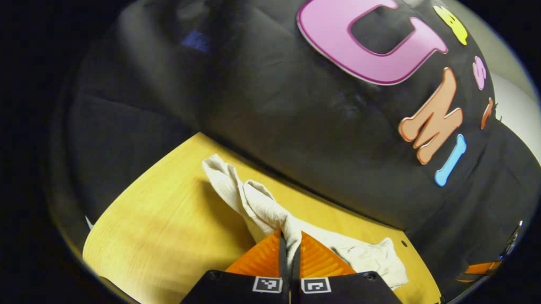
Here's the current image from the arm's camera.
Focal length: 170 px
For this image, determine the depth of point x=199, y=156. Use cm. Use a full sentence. Point x=199, y=156 has a depth from the camera of 34.9 cm.
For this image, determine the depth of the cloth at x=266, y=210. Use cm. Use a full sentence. The cloth at x=266, y=210 has a depth from the camera of 15.1 cm.
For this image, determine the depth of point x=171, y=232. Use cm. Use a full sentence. Point x=171, y=232 has a depth from the camera of 17.2 cm.
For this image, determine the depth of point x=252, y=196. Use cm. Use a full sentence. Point x=252, y=196 has a depth from the camera of 16.4 cm.
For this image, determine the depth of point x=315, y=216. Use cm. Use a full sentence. Point x=315, y=216 has a depth from the camera of 39.2 cm.
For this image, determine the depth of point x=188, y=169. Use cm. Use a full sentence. Point x=188, y=169 has a depth from the camera of 29.9 cm.
